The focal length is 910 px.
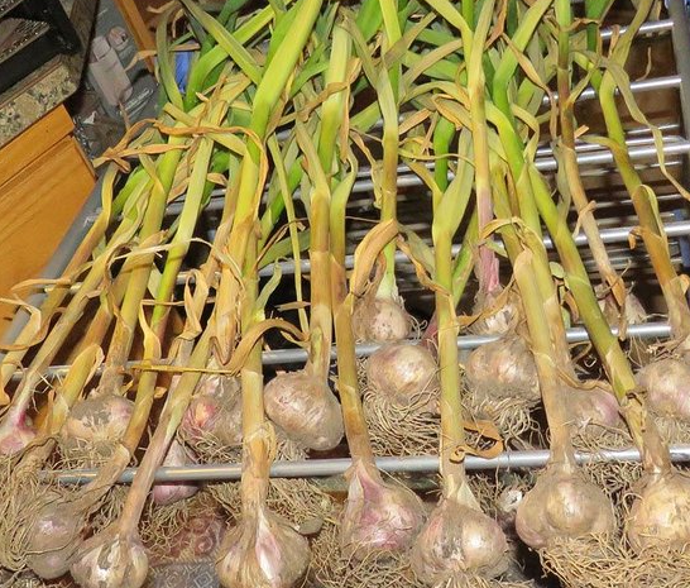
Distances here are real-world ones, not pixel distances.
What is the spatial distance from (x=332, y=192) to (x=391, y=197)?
0.15ft

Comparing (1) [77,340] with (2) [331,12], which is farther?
(1) [77,340]

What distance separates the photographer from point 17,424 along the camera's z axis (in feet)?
2.07

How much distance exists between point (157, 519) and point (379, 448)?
18 centimetres

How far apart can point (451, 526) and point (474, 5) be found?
1.51ft

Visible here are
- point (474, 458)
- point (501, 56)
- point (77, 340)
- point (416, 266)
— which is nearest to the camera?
point (474, 458)

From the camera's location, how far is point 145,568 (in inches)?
21.9

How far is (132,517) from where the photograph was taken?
1.81ft

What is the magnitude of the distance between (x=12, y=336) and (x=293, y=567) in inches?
12.0

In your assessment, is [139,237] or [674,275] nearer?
[674,275]

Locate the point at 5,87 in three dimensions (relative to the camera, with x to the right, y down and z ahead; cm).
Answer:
(-34, -20, 90)

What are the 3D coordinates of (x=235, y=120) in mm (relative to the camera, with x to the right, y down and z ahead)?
(-92, -145, 760)

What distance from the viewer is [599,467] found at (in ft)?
1.76

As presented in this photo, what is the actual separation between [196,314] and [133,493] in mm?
133

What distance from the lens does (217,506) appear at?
28.7 inches

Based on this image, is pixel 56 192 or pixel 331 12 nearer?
pixel 331 12

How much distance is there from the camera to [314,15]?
0.74 m

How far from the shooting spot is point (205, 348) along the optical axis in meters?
0.63

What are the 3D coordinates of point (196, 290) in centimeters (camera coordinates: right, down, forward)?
(-11, 0, 65)

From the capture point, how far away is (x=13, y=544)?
0.55m

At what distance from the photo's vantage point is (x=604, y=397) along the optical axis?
558 millimetres

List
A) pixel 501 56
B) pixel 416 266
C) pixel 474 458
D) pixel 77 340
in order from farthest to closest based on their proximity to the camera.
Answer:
pixel 77 340
pixel 501 56
pixel 416 266
pixel 474 458

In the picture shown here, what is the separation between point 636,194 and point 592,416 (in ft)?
0.60
